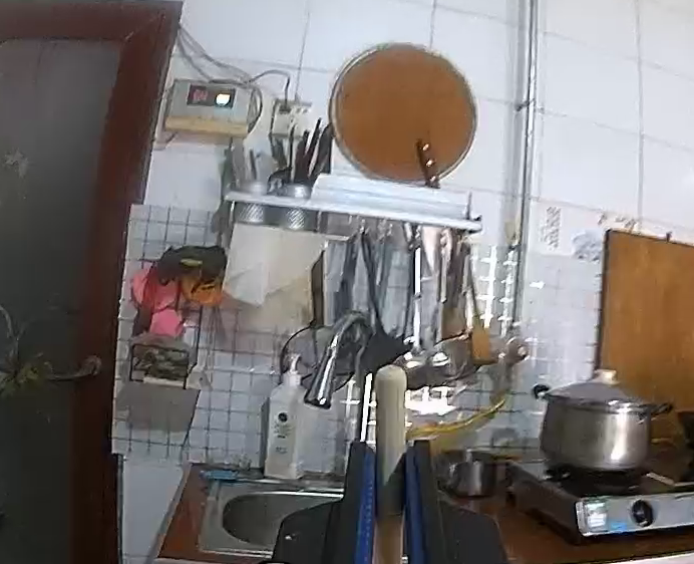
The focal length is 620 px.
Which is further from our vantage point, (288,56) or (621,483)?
(288,56)

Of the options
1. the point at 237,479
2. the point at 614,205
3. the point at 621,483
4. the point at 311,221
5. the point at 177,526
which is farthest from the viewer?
the point at 614,205

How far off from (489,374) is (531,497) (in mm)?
352

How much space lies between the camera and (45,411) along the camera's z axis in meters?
1.377

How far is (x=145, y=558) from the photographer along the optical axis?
1.364 metres

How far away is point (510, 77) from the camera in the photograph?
5.177 ft

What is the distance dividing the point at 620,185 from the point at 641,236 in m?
0.156

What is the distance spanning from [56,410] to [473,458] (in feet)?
3.353

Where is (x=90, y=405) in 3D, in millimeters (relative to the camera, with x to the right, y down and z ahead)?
(-622, 291, 1388)

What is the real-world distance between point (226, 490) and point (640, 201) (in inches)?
52.58

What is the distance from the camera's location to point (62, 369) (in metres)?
1.388

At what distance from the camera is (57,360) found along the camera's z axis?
4.550ft

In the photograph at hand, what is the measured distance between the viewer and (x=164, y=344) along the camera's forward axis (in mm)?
1241

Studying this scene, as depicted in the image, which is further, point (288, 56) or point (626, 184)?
point (626, 184)

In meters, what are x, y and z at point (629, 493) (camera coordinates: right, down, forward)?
(0.547, 0.410, 1.069)

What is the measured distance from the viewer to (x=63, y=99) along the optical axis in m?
1.418

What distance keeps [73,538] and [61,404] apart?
34.3cm

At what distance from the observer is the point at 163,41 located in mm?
1444

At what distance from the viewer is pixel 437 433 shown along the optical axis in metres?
1.432

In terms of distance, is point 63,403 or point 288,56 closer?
point 63,403

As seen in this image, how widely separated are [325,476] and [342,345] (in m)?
0.313

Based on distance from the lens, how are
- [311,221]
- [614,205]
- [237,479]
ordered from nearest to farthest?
[237,479], [311,221], [614,205]

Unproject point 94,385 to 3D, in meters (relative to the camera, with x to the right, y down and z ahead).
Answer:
(-0.609, 0.243, 1.392)
